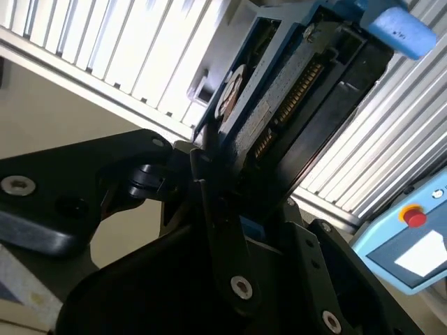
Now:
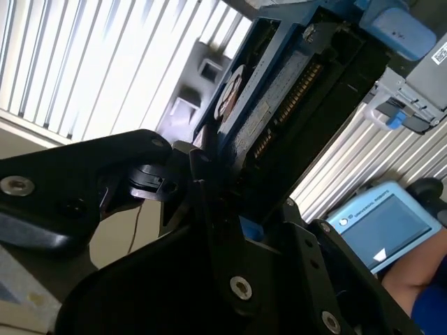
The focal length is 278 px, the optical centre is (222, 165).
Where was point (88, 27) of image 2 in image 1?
out of view
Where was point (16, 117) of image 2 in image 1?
[20, 40]
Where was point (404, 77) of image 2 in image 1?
out of view
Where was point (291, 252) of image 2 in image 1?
on the gripper
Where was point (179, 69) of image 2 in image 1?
out of view
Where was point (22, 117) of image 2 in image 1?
[28, 41]
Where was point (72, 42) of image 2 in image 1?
out of view
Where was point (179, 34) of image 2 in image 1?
out of view
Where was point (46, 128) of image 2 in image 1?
[59, 57]
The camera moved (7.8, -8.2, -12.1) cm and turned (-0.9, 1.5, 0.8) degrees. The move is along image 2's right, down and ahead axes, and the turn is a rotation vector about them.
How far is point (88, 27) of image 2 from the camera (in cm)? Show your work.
Same point in image 1: out of view, so can't triangulate
Depth by eye ≈ 39.8 cm
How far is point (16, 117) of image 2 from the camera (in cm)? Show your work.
Same point in image 1: (20, 40)
Lens distortion: small
Corrected for the turn = (20, 40) rotated by (0.9, -1.5, -0.8) degrees = (5, 35)
Disparity in y = 35 − 117 = -82 px
Pixels from centre = 35 − 165 = -130 px
Depth = (focal length × move down − pixels from centre × move ahead) ÷ disparity = (278 × (-8.2) − (-130) × (-12.1)) ÷ (-82) = (-2279.6 − 1573) ÷ (-82) = -3852.6 ÷ (-82) = 47.0 cm
